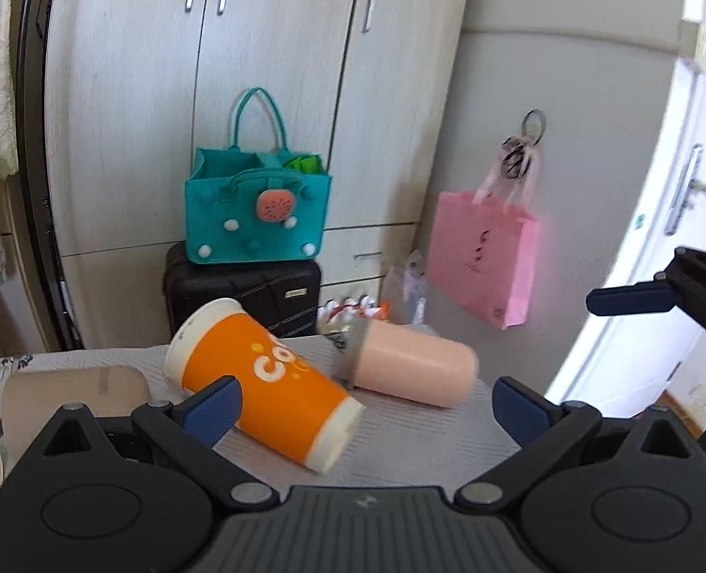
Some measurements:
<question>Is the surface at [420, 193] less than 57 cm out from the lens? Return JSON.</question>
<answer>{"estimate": false}</answer>
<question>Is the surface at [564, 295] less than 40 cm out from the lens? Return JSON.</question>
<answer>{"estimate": false}</answer>
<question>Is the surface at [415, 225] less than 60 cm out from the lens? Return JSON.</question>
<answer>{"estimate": false}</answer>
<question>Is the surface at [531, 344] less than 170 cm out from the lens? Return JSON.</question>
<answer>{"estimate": true}</answer>
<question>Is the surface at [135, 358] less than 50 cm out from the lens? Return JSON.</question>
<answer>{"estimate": true}</answer>
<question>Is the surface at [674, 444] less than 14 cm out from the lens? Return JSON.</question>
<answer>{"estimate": true}</answer>
